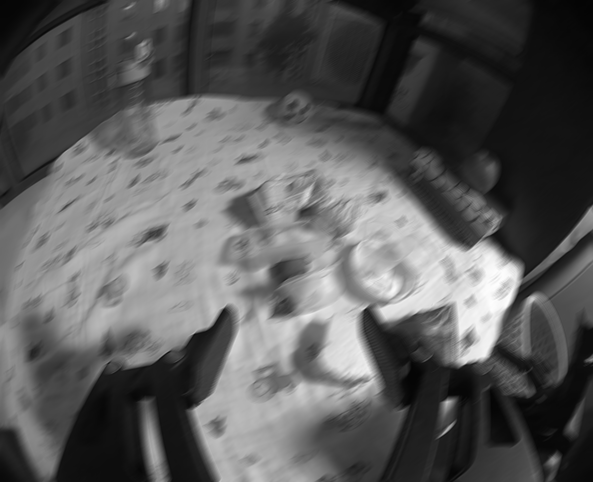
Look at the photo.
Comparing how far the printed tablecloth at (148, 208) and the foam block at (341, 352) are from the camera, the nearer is the foam block.
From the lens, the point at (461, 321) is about 25.4cm away.
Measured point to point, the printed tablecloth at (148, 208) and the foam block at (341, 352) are 31.5cm apart.
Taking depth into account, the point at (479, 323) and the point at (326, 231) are 27.9cm apart.
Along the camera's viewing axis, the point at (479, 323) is 25.3cm out.
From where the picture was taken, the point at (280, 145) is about 43.9cm away.
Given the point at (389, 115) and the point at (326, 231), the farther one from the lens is the point at (389, 115).
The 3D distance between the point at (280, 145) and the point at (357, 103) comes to 49.6cm.
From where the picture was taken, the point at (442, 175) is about 35.9cm away.
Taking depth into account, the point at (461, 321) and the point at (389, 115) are 79.2cm apart.
